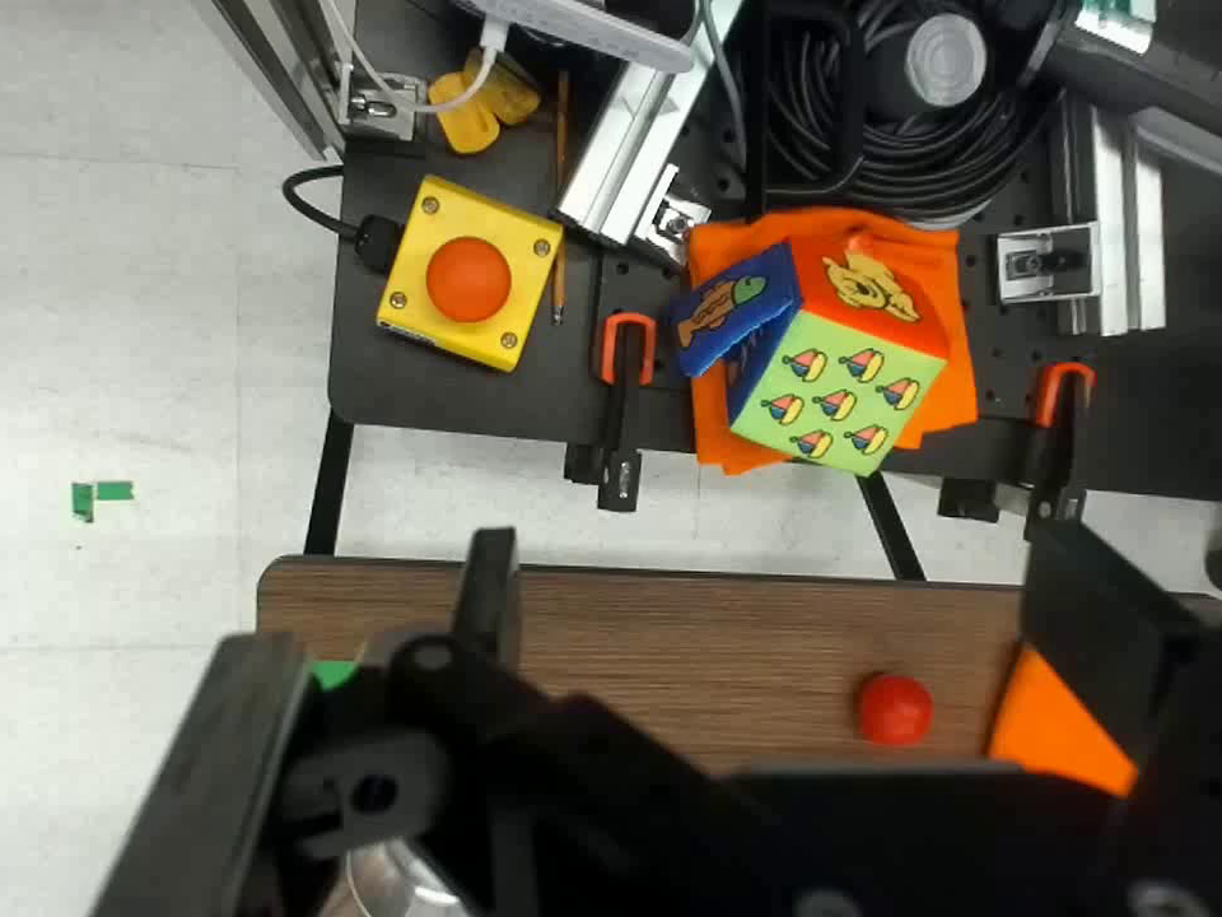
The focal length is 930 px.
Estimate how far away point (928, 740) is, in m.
0.619
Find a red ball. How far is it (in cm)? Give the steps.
Position in the image: (894, 698)
Endpoints: (857, 707), (930, 713)
Size in the image = sqrt((930 - 857)^2 + (713 - 707)^2) = 73 px
Physical size ≈ 4.4 cm
Depth = focal length * physical size / size in the image = 930 * 4.4 / 73 = 56.1 cm
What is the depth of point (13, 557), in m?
1.194
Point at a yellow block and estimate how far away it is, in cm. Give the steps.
Position in the image: (463, 214)
Endpoints: (443, 348), (495, 202)
Size in the image = sqrt((495 - 443)^2 + (348 - 202)^2) = 155 px
Physical size ≈ 7.0 cm
Depth = focal length * physical size / size in the image = 930 * 7.0 / 155 = 42.0 cm
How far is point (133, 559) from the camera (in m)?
1.217
